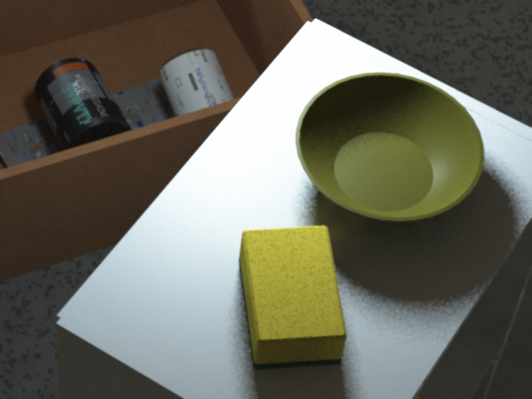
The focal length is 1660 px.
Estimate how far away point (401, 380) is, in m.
1.068
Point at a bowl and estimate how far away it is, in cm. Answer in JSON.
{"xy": [389, 147], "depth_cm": 117.8}
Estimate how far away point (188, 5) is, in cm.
195.9
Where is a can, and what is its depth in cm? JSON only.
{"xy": [78, 103], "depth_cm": 173.5}
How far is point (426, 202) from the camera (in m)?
1.147
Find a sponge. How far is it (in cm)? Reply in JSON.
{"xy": [291, 298], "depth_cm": 105.8}
